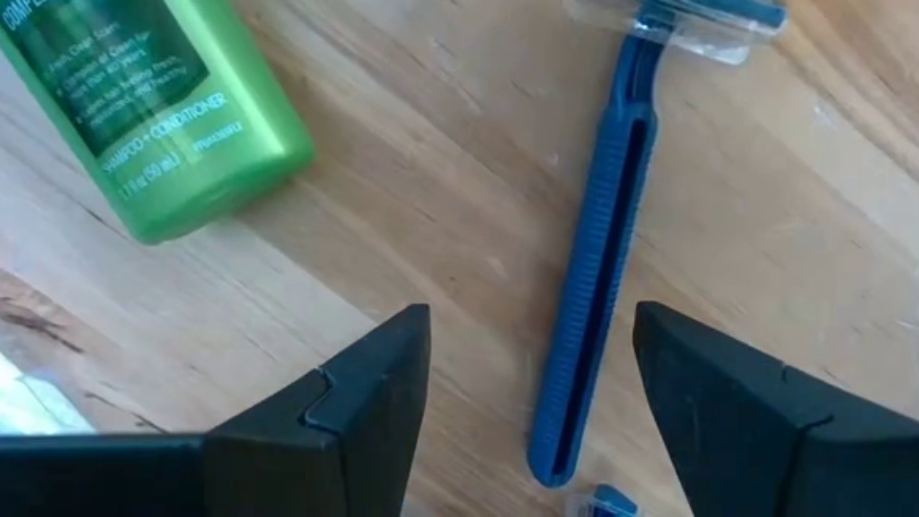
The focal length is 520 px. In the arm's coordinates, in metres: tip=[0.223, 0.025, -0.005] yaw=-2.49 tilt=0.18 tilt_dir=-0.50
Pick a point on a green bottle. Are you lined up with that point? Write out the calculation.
Green bottle: pixel (111, 21)
Where the gripper would land: (542, 319)
Error right in the image ≈ -0.070 m
Error up in the image ≈ 0.056 m
Image right, in the arm's axes = (cos(yaw), sin(yaw)) = (cos(-2.49), sin(-2.49)) = (-0.795, -0.606)
Image up, in the arm's axes = (-sin(yaw), cos(yaw)) = (0.606, -0.795)
Move = error right · image right + error up · image up = -0.070 · (-0.795, -0.606) + 0.056 · (0.606, -0.795) = (0.090, -0.002) m
New position = tip + move = (0.223, 0.025) + (0.090, -0.002) = (0.313, 0.023) m
Length of the move = √(0.090² + (-0.002)²) = 0.090 m
Lined up (within 0.02 m)? 0.090 ≥ 0.02, so no
